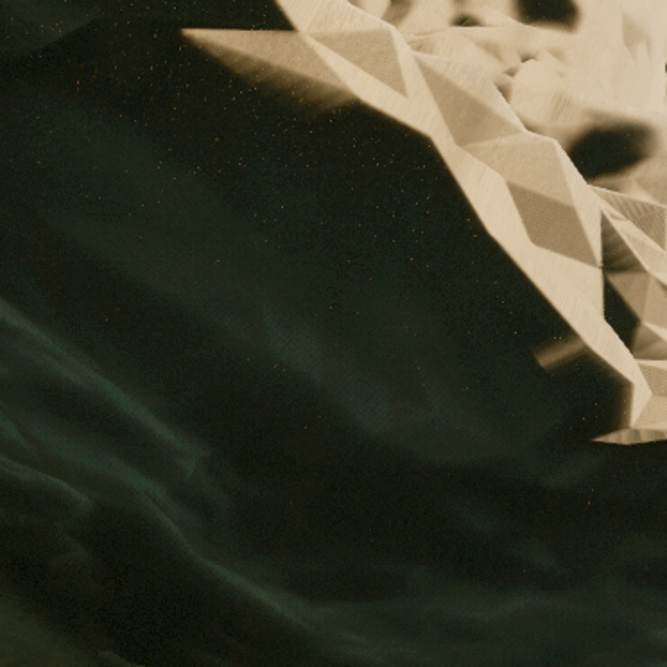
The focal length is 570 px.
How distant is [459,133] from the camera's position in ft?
12.7

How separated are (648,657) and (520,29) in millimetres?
6821

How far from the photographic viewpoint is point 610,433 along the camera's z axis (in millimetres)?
4919

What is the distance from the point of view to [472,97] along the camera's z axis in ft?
12.5

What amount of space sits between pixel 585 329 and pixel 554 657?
14.5ft

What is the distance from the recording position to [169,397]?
507 cm

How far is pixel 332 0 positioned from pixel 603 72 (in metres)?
5.93

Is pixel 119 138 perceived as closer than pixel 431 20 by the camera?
Yes

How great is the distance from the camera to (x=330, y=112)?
3.14 m

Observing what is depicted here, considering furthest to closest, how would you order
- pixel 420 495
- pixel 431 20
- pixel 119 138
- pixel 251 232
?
pixel 431 20
pixel 420 495
pixel 251 232
pixel 119 138

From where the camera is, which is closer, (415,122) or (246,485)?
(415,122)

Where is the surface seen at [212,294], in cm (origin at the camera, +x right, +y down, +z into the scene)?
(-92, -28, 418)

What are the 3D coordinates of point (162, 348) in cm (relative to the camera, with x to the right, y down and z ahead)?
(-144, 13, 460)

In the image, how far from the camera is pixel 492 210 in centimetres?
393

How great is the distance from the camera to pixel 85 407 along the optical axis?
561cm

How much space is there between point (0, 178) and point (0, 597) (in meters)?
8.41

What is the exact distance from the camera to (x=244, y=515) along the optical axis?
5734mm

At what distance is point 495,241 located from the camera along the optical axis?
3.91 meters

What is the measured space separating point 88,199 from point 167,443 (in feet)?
11.2

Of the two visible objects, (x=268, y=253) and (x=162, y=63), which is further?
(x=268, y=253)

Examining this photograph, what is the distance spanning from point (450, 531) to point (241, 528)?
2060 millimetres

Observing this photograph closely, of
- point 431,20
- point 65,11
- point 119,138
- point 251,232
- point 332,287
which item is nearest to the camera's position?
point 65,11

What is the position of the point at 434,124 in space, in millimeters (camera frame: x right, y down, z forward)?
(592, -1284, 3682)
